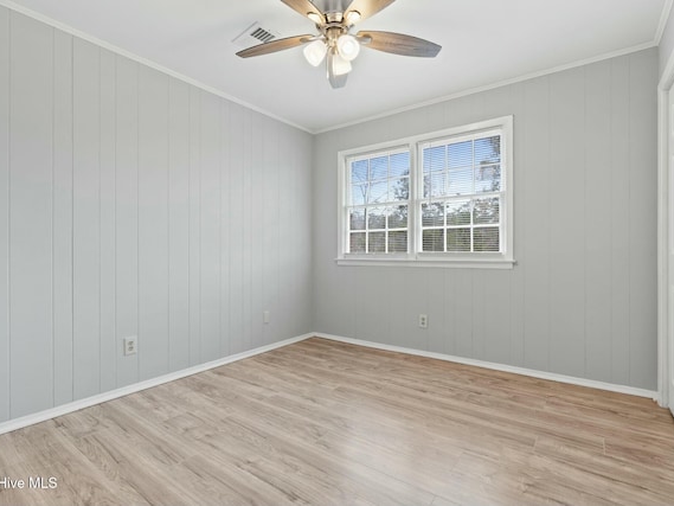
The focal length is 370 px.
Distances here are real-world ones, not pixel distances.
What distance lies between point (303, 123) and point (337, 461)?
3.66 metres

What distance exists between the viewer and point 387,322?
159 inches

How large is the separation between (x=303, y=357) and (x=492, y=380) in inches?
69.1

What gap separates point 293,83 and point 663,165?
289 cm

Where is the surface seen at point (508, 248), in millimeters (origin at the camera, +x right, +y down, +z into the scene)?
(1534, -41, 3307)

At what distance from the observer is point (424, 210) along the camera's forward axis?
12.6 feet

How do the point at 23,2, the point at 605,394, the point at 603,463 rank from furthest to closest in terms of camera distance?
the point at 605,394 → the point at 23,2 → the point at 603,463

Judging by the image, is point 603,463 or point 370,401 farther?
point 370,401

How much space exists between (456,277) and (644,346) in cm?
145

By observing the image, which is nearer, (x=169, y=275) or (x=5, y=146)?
(x=5, y=146)

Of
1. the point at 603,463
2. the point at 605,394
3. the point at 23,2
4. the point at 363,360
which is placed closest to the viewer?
the point at 603,463

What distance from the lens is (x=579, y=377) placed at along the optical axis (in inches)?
117

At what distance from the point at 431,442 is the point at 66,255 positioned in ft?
8.55

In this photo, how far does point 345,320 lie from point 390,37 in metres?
3.03

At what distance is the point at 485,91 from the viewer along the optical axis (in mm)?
3429

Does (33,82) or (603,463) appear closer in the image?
(603,463)

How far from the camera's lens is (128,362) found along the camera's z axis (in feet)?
9.10

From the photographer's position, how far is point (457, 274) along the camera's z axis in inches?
141

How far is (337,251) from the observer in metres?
4.43

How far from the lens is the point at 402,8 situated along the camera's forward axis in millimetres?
2326

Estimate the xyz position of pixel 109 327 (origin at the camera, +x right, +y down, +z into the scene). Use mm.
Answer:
(-1684, 553, 2659)

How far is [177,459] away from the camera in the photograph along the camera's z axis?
1.86m

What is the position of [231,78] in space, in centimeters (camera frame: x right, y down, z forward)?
(-94, -154, 322)
